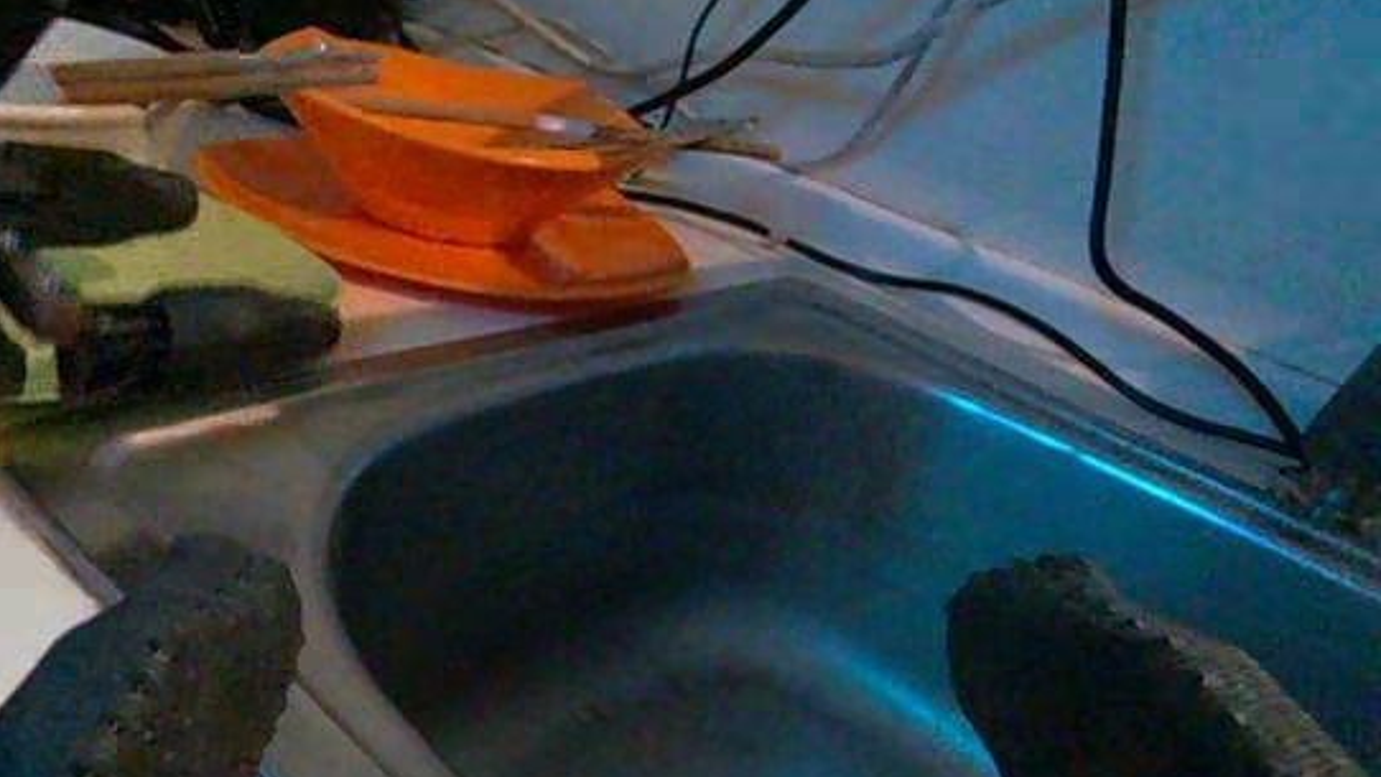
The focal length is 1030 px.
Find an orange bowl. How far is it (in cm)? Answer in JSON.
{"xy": [444, 182], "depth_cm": 41.1}
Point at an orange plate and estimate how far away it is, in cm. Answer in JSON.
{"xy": [597, 253], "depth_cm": 46.7}
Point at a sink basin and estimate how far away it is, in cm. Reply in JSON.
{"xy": [625, 729], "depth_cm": 45.6}
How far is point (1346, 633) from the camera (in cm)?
37.7
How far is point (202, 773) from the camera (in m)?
0.08
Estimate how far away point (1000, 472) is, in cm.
44.6
